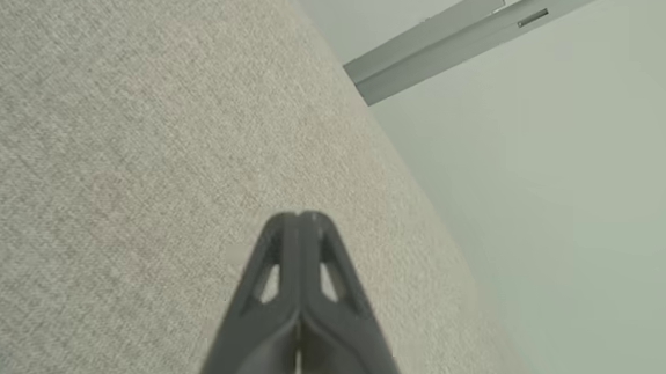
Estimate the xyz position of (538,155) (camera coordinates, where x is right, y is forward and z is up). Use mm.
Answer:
(278, 796, 43)

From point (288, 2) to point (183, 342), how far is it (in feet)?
0.865

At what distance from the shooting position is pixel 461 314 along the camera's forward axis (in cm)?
42.3

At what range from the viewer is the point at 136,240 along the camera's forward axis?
0.180 m

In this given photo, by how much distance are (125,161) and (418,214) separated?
28.3cm

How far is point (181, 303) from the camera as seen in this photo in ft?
0.615

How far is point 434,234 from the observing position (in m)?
0.453

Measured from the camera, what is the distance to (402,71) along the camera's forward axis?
0.754 meters

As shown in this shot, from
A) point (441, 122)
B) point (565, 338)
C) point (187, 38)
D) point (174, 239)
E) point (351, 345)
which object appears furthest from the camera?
point (565, 338)

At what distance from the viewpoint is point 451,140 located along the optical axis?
2.637ft

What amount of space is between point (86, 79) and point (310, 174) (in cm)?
13.5

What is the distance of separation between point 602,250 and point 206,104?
0.791m

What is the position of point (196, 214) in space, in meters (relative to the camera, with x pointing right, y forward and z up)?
(-0.051, 0.209, -0.010)

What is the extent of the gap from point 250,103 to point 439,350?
0.195 m

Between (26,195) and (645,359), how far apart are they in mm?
1082

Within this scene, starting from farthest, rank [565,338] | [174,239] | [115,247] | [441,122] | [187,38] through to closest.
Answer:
[565,338] → [441,122] → [187,38] → [174,239] → [115,247]

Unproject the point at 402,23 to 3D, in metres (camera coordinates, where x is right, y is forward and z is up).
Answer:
(0.085, 0.709, 0.202)

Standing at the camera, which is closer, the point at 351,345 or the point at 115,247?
the point at 351,345

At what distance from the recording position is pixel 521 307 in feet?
3.164

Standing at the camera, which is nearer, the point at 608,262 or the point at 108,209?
the point at 108,209

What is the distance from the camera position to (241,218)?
0.231 metres

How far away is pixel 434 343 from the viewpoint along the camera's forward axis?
35.2cm

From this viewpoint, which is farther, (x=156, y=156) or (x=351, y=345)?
(x=156, y=156)
